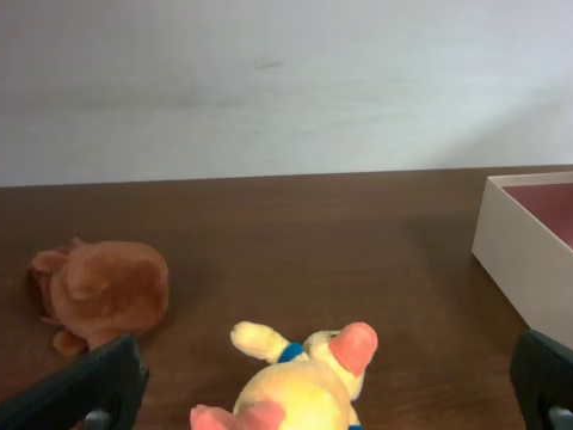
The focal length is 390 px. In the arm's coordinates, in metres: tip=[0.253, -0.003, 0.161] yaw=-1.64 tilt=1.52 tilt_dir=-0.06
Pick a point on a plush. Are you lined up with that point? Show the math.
Plush: pixel (100, 280)
Going straight down, the gripper lands: below the image
Offset right in the image: about -0.175 m
Offset up in the image: about 0.160 m
Image right, in the arm's axes = (cos(yaw), sin(yaw)) = (cos(-1.64), sin(-1.64)) = (-0.069, -0.998)
Image up, in the arm's axes = (-sin(yaw), cos(yaw)) = (0.998, -0.069)
Move = offset right * image right + offset up * image up = -0.175 * (-0.069, -0.998) + 0.160 * (0.998, -0.069) = (0.172, 0.164) m
Target = tip + move = (0.253, -0.003) + (0.172, 0.164) = (0.425, 0.161) m
Distance to move = sqrt(0.172^2 + 0.164^2) = 0.238 m
Lined up (within 0.02 m)? 0.238 >= 0.02, so no
